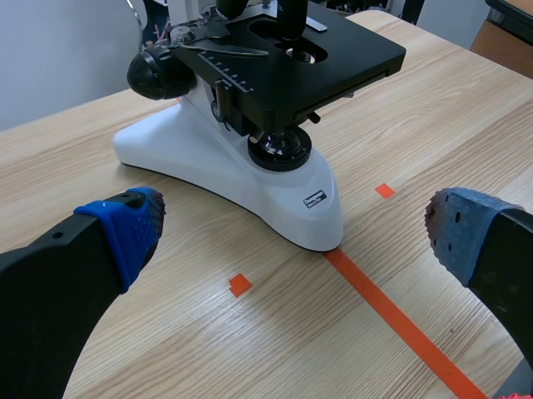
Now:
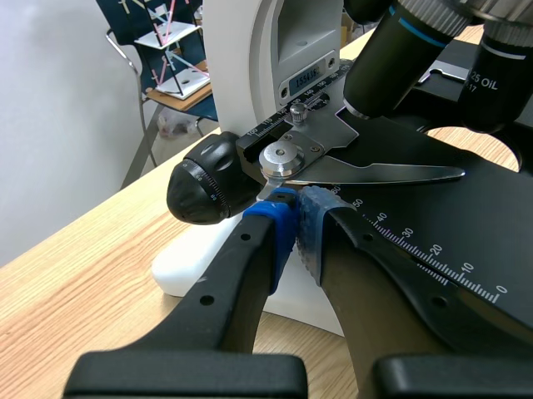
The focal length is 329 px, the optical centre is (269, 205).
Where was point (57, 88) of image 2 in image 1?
[64, 23]
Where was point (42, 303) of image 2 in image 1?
[26, 158]
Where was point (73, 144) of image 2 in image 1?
[70, 79]
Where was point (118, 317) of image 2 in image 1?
[82, 174]
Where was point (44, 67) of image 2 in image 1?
[54, 0]
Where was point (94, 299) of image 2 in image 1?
[67, 161]
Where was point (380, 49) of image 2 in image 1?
out of view
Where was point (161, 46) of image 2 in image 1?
[166, 3]
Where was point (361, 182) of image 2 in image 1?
[217, 51]
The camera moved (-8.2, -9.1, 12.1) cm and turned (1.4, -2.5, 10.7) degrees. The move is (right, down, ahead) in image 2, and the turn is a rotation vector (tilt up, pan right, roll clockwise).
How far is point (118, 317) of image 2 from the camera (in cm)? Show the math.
Same point in image 1: (82, 174)
Lens distortion: small
With the camera's turn undone = (82, 174) rotated by (-1.4, 2.5, -10.7) degrees = (99, 216)
Parallax in y = 216 - 317 = -101 px
Pixels from centre = 216 - 205 = 11 px
Depth = (focal length * move down - pixels from centre * move ahead) / parallax = (329 * (-9.1) - 11 * 12.1) / (-101) = (-2993.9 - 133.1) / (-101) = -3127 / (-101) = 31.0 cm
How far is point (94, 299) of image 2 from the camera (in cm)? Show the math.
Same point in image 1: (67, 161)
Lens distortion: small
With the camera's turn undone = (67, 161) rotated by (-1.4, 2.5, -10.7) degrees = (83, 206)
Parallax in y = 206 - 299 = -93 px
Pixels from centre = 206 - 205 = 1 px
Depth = (focal length * move down - pixels from centre * move ahead) / parallax = (329 * (-9.1) - 1 * 12.1) / (-93) = (-2993.9 - 12.1) / (-93) = -3006 / (-93) = 32.3 cm
